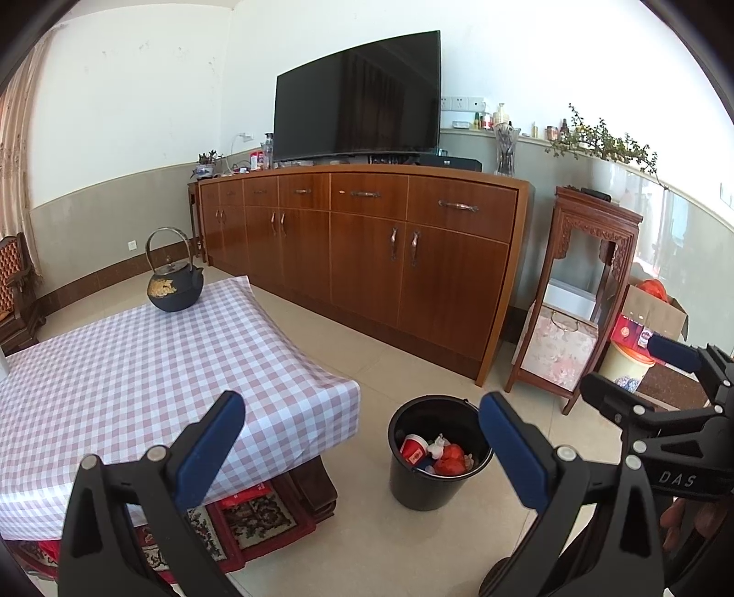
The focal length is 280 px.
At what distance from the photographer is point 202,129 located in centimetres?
203.1

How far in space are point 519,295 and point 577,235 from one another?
413mm

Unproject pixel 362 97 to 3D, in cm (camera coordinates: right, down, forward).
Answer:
(1.9, -107.9, 110.0)

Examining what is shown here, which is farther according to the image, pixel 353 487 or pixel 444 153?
pixel 444 153

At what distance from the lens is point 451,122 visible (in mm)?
1043

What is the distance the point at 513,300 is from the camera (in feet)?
3.435

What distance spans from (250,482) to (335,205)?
106.7 centimetres

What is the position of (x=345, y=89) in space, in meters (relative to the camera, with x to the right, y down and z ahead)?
(-0.069, -1.176, 1.135)

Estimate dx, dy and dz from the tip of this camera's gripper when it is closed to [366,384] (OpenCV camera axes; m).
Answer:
(0.030, 0.230, 0.894)

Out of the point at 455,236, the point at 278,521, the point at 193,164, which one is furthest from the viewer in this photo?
the point at 193,164

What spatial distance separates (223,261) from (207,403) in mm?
1979

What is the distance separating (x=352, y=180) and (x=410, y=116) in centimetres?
43.2

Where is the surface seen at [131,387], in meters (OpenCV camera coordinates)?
(-0.365, 0.119, 0.330)

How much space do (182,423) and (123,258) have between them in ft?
8.649

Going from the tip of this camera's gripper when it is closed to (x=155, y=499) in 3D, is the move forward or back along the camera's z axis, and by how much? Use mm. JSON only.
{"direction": "back", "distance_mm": 85}

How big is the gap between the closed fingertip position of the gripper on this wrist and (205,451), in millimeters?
76

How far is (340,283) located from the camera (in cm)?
128.3

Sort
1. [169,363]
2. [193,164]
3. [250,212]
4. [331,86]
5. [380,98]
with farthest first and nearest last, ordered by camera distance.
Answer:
[193,164] > [250,212] > [331,86] > [380,98] > [169,363]

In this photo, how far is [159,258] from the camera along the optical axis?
221.8 cm

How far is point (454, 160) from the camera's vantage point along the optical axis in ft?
2.765

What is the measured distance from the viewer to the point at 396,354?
1193 mm

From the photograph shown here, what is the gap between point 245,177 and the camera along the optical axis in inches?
57.24

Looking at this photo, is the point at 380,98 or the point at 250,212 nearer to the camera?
the point at 380,98

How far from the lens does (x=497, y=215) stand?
754 mm

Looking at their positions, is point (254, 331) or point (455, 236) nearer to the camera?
point (254, 331)

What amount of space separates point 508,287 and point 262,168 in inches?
70.84

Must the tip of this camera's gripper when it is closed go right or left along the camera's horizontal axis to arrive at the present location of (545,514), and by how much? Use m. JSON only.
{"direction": "right", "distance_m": 0.045}
